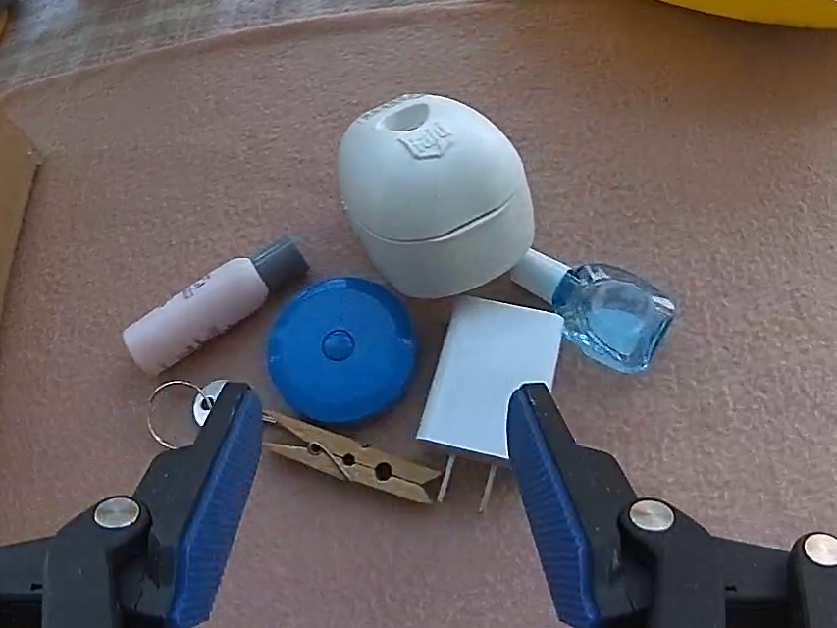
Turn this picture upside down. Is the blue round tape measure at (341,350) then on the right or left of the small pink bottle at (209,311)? Left
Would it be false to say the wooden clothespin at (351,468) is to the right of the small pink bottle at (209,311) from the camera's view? No
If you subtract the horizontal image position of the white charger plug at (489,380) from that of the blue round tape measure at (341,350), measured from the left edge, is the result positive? No
